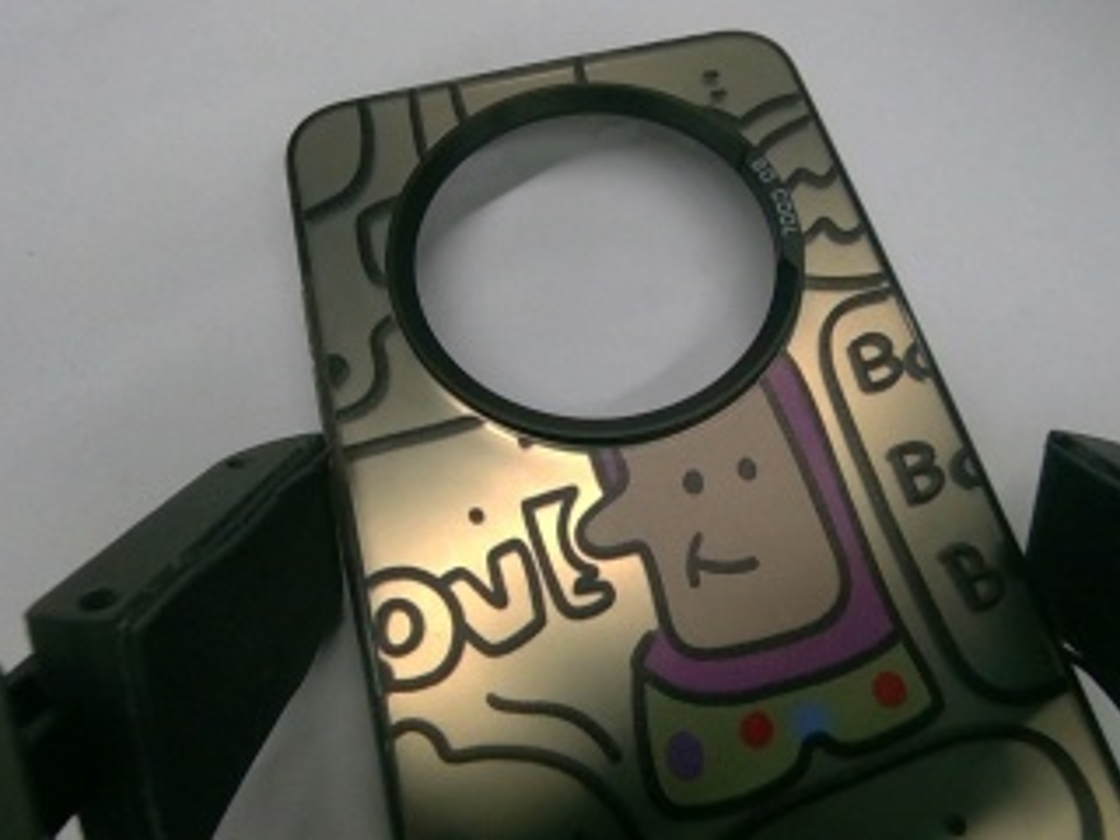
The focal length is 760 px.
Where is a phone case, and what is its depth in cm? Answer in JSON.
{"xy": [708, 638], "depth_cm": 8.7}
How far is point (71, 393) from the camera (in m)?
0.107
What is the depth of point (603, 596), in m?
0.089
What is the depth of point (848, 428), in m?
0.096
